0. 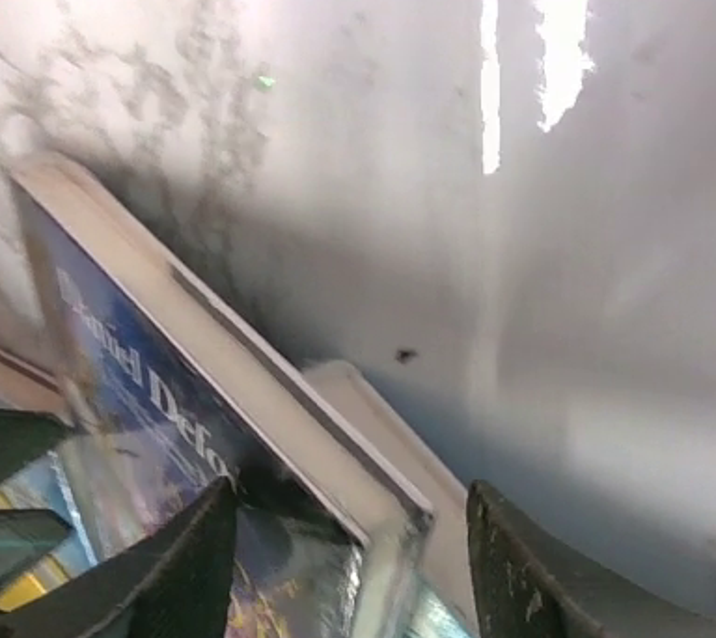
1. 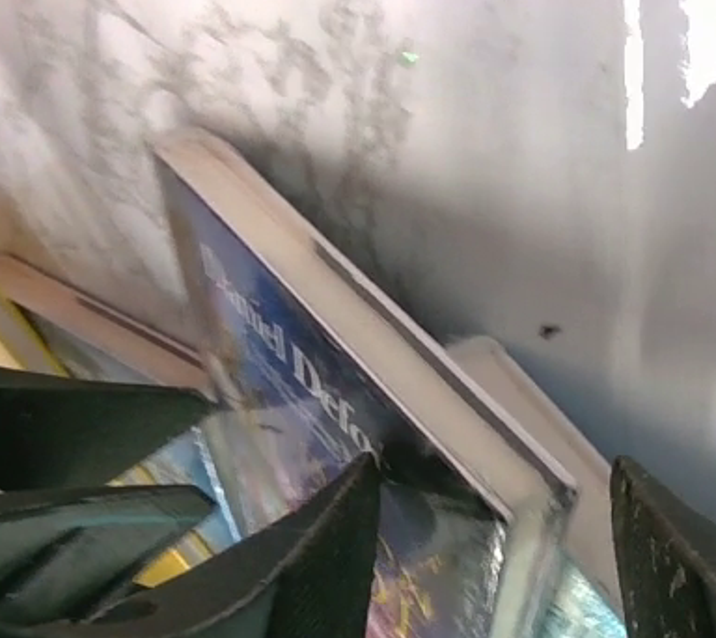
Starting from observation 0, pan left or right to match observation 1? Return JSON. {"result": "left"}
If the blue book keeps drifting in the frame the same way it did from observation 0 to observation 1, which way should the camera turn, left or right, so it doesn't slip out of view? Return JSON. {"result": "right"}
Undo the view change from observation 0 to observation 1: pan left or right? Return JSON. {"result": "right"}
